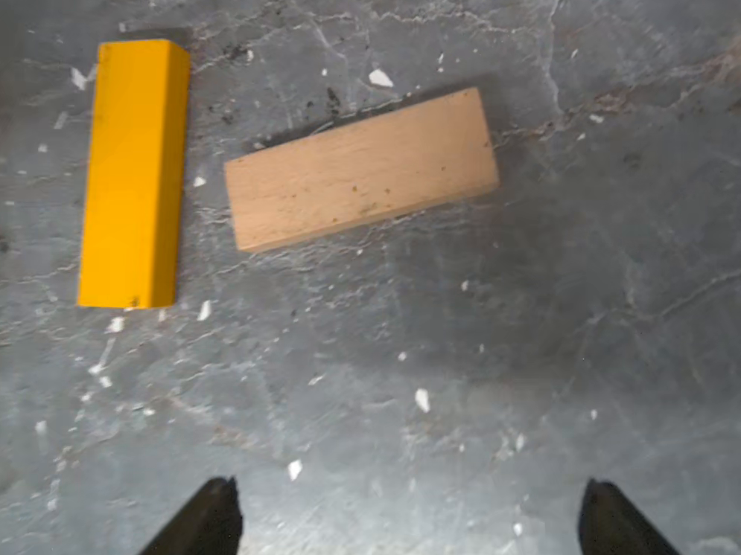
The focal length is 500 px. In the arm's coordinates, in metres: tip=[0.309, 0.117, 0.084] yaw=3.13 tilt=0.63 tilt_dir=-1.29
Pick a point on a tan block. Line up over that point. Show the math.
Tan block: at (362, 170)
Going straight down, the gripper lands at: (466, 415)
Offset right in the image ≈ -0.032 m
Offset up in the image ≈ 0.075 m
Image right, in the arm's axes = (cos(yaw), sin(yaw)) = (cos(3.13), sin(3.13)) = (-1.000, 0.012)
Image up, in the arm's axes = (-sin(yaw), cos(yaw)) = (-0.012, -1.000)
Move = offset right × image right + offset up × image up = -0.032 × (-1.000, 0.012) + 0.075 × (-0.012, -1.000) = (0.031, -0.075) m
Goal = tip + move = (0.309, 0.117) + (0.031, -0.075) = (0.340, 0.042) m
Distance to move = √(0.031² + (-0.075)²) = 0.081 m
Lined up already (within 0.02 m)? 0.081 ≥ 0.02, so no
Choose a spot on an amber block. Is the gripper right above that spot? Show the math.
Amber block: at (132, 172)
Going straight down, the gripper lands at: (466, 415)
Offset right in the image ≈ -0.117 m
Offset up in the image ≈ 0.076 m
Image right, in the arm's axes = (cos(yaw), sin(yaw)) = (cos(3.13), sin(3.13)) = (-1.000, 0.012)
Image up, in the arm's axes = (-sin(yaw), cos(yaw)) = (-0.012, -1.000)
Move = offset right × image right + offset up × image up = -0.117 × (-1.000, 0.012) + 0.076 × (-0.012, -1.000) = (0.116, -0.077) m
Goal = tip + move = (0.309, 0.117) + (0.116, -0.077) = (0.425, 0.040) m
Distance to move = √(0.116² + (-0.077)²) = 0.139 m
Lined up (within 0.02 m)? 0.139 ≥ 0.02, so no
